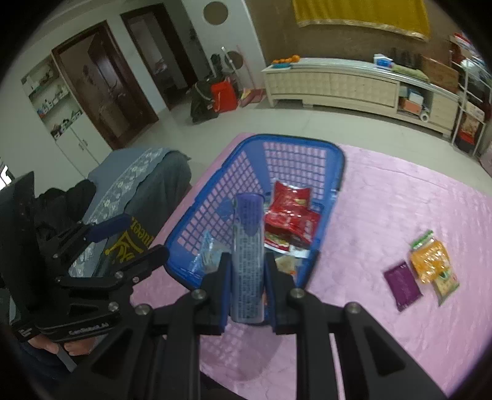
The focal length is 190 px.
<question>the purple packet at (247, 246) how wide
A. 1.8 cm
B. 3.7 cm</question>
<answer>A. 1.8 cm</answer>
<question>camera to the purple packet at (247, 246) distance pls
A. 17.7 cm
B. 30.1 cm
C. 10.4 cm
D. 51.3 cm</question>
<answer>C. 10.4 cm</answer>
